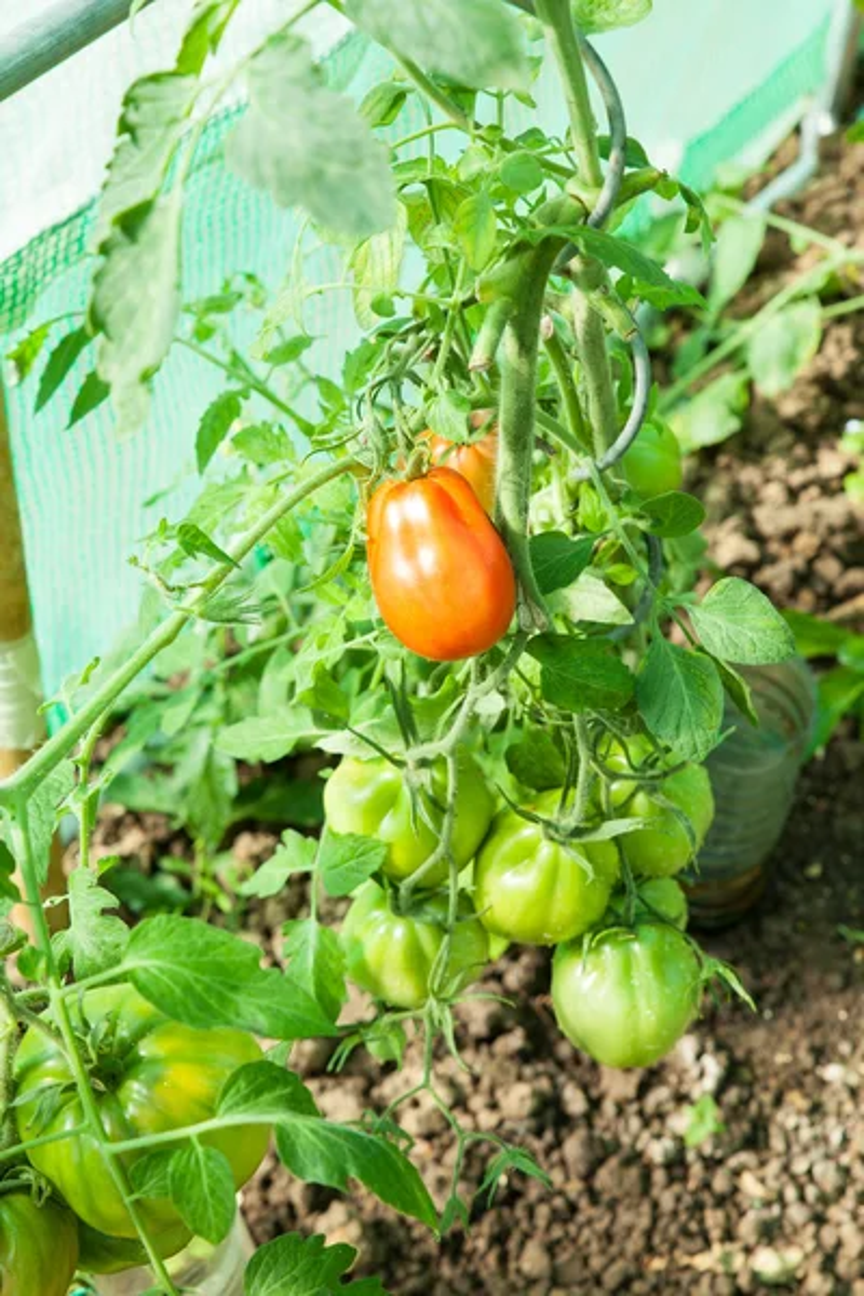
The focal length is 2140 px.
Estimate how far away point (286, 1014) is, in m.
0.730
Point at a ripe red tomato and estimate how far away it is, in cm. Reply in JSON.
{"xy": [439, 567], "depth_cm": 77.0}
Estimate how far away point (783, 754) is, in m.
1.281
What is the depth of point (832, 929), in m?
1.402
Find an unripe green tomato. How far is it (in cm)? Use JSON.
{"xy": [130, 1104], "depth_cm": 83.4}
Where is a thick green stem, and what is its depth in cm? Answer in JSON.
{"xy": [523, 424], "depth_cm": 80.4}
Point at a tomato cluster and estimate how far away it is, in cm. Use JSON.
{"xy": [536, 893], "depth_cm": 97.1}
